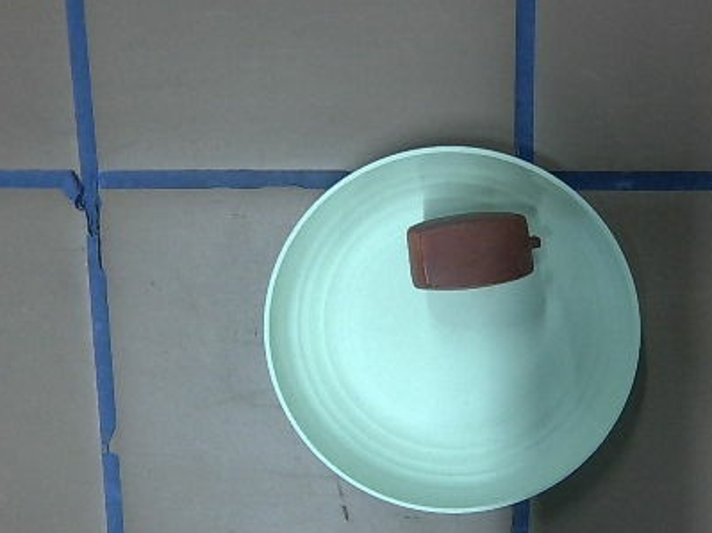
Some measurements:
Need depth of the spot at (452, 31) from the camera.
437 mm
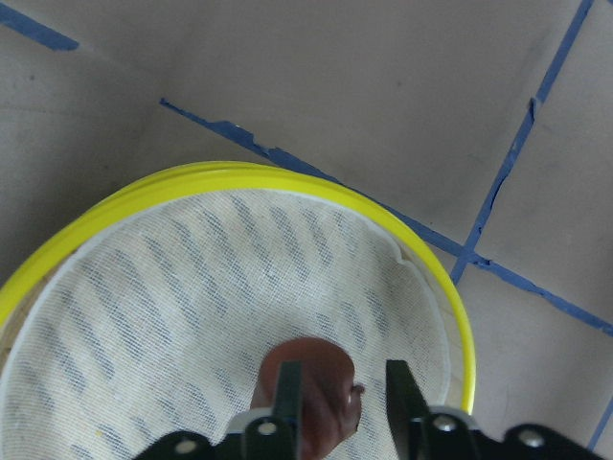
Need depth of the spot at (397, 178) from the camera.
321 mm
